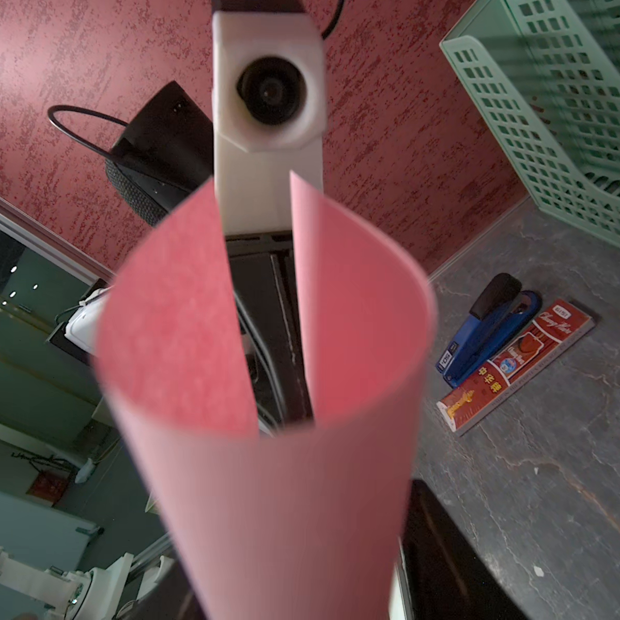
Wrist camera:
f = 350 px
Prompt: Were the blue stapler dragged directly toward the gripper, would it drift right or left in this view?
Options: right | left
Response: left

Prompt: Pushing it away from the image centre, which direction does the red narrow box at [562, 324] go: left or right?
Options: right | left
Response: right

